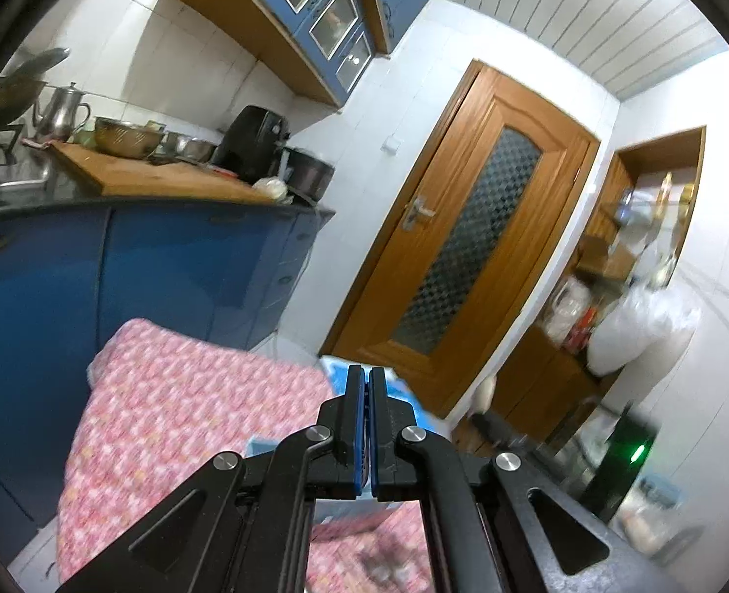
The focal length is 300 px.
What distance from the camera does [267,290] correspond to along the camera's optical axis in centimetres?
126.3

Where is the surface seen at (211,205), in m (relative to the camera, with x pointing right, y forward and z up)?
(-0.357, 0.616, 0.212)

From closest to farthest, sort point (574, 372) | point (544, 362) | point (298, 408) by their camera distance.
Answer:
point (298, 408) < point (574, 372) < point (544, 362)

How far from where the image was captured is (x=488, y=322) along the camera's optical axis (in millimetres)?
1516

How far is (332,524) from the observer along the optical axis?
236mm

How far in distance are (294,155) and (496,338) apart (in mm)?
1389

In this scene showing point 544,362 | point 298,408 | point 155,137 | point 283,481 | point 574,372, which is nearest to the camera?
point 283,481

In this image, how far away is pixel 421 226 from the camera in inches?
54.35

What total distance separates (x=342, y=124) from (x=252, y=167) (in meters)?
0.70

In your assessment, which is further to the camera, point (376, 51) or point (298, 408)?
point (376, 51)

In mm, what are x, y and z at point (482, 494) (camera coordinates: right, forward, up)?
(30, 61, -51)

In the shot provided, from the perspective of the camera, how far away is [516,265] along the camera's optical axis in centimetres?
142.2

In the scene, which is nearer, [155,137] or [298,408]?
[298,408]

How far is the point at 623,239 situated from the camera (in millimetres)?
1087

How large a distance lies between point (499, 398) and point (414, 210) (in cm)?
101.2

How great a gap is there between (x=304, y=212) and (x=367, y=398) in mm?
1156

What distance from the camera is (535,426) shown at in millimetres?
1000

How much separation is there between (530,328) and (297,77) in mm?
1656

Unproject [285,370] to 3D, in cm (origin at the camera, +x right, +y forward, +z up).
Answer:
(-14.6, 52.7, -13.5)

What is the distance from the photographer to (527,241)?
1382 millimetres

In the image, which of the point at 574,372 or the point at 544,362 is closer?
the point at 574,372

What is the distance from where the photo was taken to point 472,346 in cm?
155.7

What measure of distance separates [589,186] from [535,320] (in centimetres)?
83.8
